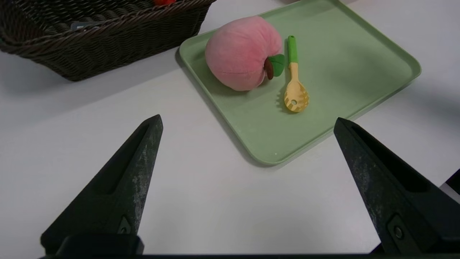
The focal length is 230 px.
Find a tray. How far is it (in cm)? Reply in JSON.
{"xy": [357, 67], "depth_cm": 41.7}
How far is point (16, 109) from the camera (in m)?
0.324
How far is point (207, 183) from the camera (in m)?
0.296
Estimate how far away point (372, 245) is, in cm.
27.5
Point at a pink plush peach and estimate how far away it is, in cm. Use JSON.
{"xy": [245, 44], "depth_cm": 30.5}
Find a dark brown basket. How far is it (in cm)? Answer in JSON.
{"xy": [142, 29], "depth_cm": 31.9}
